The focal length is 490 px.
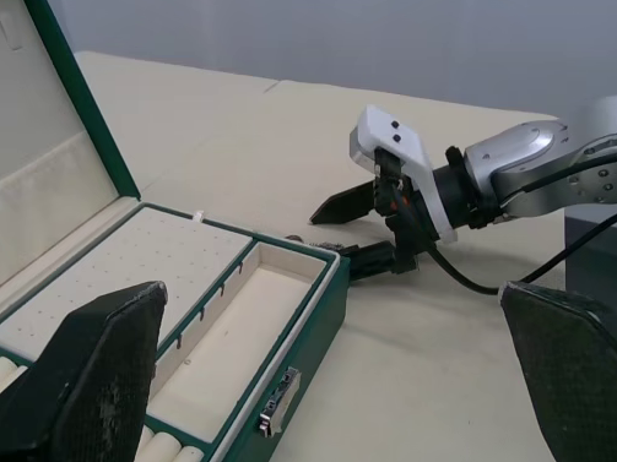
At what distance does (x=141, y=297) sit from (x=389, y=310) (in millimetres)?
288

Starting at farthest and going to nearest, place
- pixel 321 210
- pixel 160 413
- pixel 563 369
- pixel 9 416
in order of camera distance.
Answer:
pixel 321 210
pixel 160 413
pixel 563 369
pixel 9 416

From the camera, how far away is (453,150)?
344 mm

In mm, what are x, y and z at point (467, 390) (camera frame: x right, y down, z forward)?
(100, 100, 301)

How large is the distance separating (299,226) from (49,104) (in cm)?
21.8

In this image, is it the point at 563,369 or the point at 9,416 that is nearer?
the point at 9,416

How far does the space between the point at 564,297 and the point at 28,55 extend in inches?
13.04

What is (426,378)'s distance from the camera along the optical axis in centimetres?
30.9

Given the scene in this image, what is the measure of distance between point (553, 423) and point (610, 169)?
10.02 inches

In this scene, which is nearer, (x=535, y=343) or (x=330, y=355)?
(x=535, y=343)

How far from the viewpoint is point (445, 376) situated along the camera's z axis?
0.309m

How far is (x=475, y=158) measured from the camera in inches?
12.88

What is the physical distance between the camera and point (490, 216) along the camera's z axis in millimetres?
329

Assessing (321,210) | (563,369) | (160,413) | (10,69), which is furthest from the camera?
(321,210)

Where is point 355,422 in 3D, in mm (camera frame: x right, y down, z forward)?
(28, 114, 283)

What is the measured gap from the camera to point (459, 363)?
1.042ft

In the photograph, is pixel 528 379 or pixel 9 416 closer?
pixel 9 416

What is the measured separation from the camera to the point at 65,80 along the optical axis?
0.318 metres

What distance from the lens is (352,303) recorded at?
36.1 cm

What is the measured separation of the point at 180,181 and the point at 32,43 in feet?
0.707

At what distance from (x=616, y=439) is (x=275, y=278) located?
25.6cm

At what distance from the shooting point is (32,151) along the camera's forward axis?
30.2 cm

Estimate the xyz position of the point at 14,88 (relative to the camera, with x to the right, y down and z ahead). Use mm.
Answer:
(-181, -88, 291)
